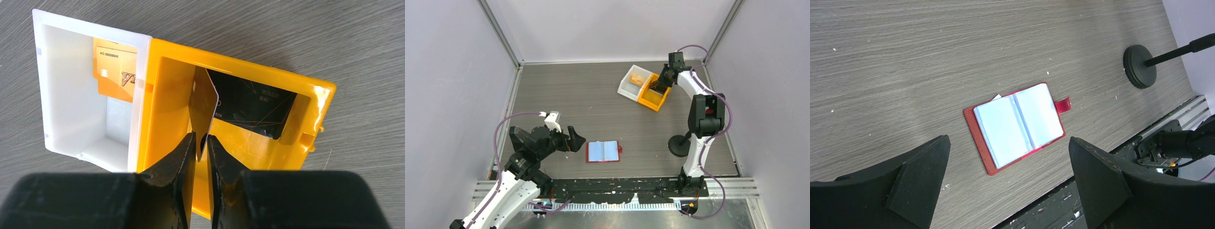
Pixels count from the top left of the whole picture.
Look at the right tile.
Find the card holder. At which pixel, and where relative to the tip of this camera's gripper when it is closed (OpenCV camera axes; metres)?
[1018,125], offset (0.014, -0.002, 0.177)

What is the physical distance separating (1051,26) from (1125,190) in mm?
379

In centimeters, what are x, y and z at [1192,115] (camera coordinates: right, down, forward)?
(53.1, 0.2, 60.0)

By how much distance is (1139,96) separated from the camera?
0.49 metres

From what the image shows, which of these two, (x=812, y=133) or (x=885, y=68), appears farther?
(x=885, y=68)

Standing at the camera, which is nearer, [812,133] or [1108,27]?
[812,133]

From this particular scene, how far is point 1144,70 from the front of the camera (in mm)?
490

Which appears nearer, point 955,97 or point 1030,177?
point 955,97

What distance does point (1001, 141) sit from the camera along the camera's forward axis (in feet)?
1.01

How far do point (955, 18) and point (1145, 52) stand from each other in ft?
1.50

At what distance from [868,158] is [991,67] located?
0.674 feet

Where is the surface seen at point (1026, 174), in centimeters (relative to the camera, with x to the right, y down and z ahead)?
(2.3, 9.5, 32.9)

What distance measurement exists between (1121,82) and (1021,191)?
341 mm

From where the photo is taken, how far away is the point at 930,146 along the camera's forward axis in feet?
0.40

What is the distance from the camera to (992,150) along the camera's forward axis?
0.30m

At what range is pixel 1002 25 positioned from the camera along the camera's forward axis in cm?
34.7

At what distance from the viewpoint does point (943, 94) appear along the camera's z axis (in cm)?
28.8

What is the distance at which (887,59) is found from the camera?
262 mm
